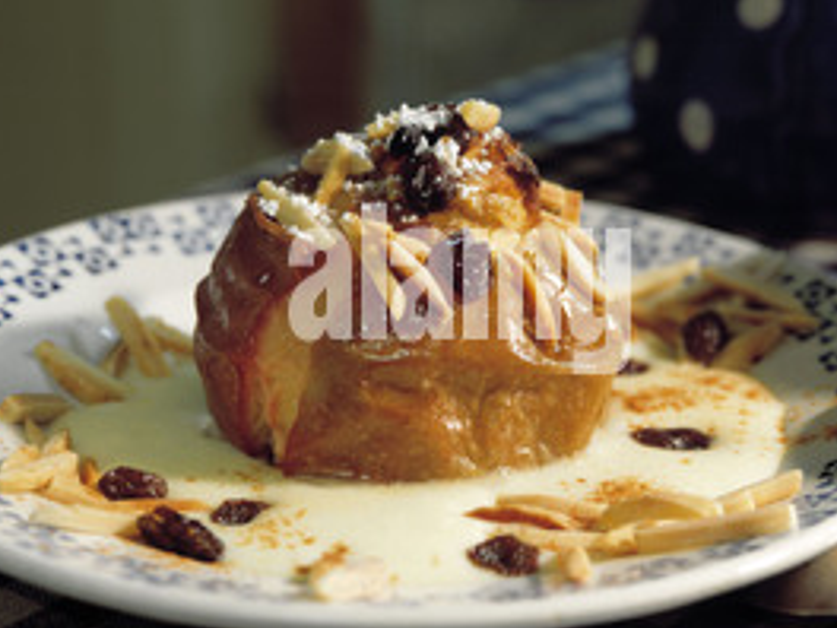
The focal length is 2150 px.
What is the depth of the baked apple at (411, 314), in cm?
38.3
